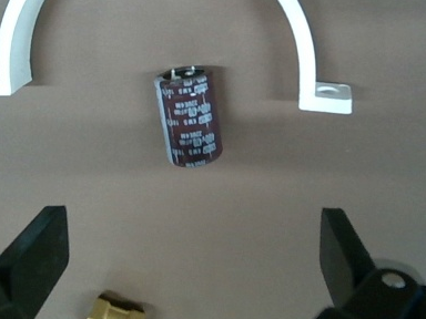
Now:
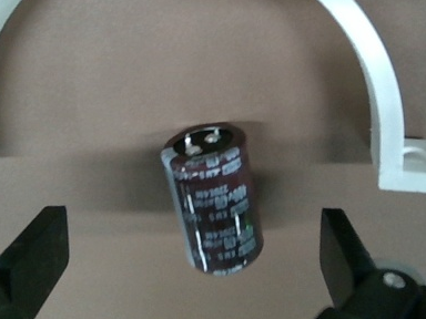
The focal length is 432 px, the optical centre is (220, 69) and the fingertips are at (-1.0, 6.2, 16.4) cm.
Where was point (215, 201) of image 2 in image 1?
[188, 110]
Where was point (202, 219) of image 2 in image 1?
[179, 124]
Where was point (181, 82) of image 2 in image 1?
[171, 35]
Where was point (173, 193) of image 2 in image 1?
[160, 106]
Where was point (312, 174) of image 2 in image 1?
[258, 106]
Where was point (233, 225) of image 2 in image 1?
[200, 129]
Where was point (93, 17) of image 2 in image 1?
out of view
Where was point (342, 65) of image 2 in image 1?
[280, 27]
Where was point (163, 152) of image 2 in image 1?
[156, 79]
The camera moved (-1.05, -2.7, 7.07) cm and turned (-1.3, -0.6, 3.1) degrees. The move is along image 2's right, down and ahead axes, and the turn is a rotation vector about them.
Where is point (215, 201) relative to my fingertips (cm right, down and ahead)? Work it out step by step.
In image 1: (188, 110)
Lens distortion: small
Corrected for the turn = (188, 110) rotated by (1.3, 0.6, -3.1) degrees = (195, 102)
Shift in y = 102 - 201 = -99 px
Pixels from centre = 102 - 69 = 33 px
Depth = (focal length · move down - pixels from centre · move ahead) / shift = (432 · (-2.7) - 33 · 7.07) / (-99) = (-1166.4 - 233.31) / (-99) = -1399.71 / (-99) = 14.1 cm
Right of the camera = (x - centre x) · depth / focal length = (215 - 220) · 14.1 / 432 = -0.2 cm
Down from the camera = (y - centre y) · depth / focal length = (201 - 69) · 14.1 / 432 = 4.3 cm
From the fingertips = (right, down, depth) - fingertips = (-0.2, 4.3, 14.1) - (-1.0, 6.2, 16.4) = (0.8, -1.9, -2.3) cm
If I closed now, would that point be between the fingertips? no
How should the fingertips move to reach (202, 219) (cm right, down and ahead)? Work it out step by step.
In image 1: (179, 124)
Lens distortion: small
Corrected for the turn = (179, 124) rotated by (1.3, 0.6, -3.1) degrees = (186, 116)
Shift in y = 116 - 219 = -103 px
Pixels from centre = 116 - 69 = 47 px
Depth = (focal length · move down - pixels from centre · move ahead) / shift = (432 · (-2.7) - 47 · 7.07) / (-103) = (-1166.4 - 332.29) / (-103) = -1498.69 / (-103) = 14.6 cm
Right of the camera = (x - centre x) · depth / focal length = (202 - 220) · 14.6 / 432 = -0.6 cm
Down from the camera = (y - centre y) · depth / focal length = (219 - 69) · 14.6 / 432 = 5.1 cm
From the fingertips = (right, down, depth) - fingertips = (-0.6, 5.1, 14.6) - (-1.0, 6.2, 16.4) = (0.4, -1.1, -1.8) cm
If I closed now, would that point be between the fingertips? maybe
